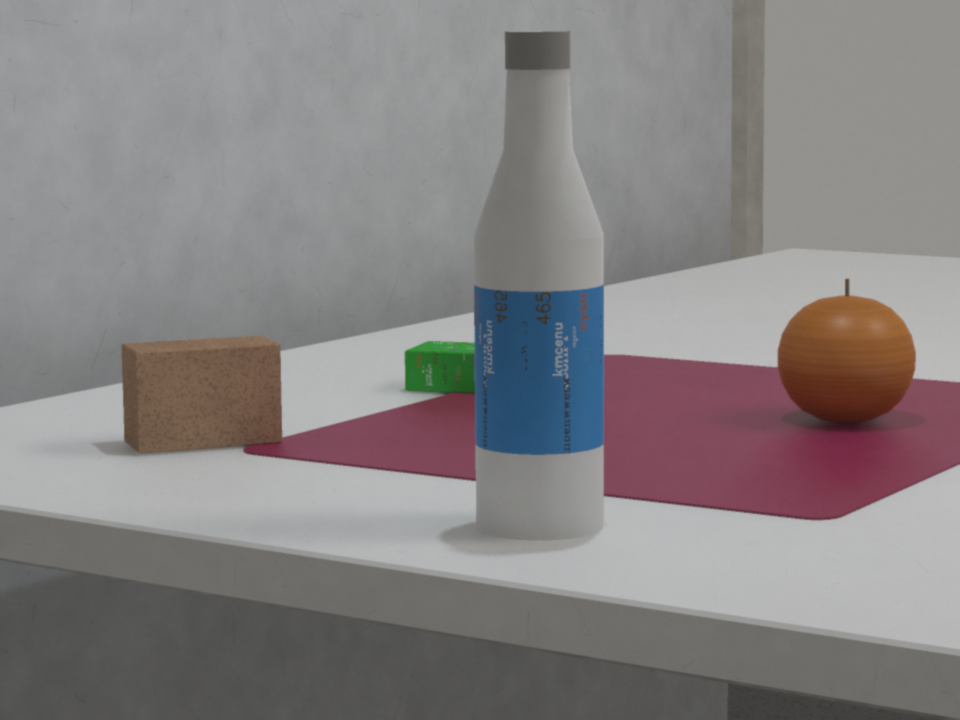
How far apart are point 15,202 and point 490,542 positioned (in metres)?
0.598

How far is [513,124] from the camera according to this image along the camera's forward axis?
111.5cm

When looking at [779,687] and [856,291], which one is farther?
[856,291]

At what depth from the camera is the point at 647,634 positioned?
1.009m

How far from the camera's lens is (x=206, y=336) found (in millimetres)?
1769

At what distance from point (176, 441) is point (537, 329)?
308 mm

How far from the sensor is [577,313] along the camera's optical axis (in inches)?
43.83

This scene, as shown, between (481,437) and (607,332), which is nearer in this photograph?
(481,437)

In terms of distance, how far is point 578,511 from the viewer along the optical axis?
1.127 metres

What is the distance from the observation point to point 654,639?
1007mm

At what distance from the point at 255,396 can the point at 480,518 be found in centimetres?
25.2

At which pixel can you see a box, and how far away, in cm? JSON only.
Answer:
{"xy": [201, 393], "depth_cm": 134.3}

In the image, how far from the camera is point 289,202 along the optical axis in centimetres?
183.7

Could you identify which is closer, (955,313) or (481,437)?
(481,437)

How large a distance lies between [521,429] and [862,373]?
0.324 m

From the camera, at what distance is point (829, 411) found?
1391mm

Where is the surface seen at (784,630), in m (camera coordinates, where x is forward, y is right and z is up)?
(0.973, 0.121, -0.107)

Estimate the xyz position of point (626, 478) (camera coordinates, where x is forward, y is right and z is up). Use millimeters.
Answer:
(1258, 75, -61)
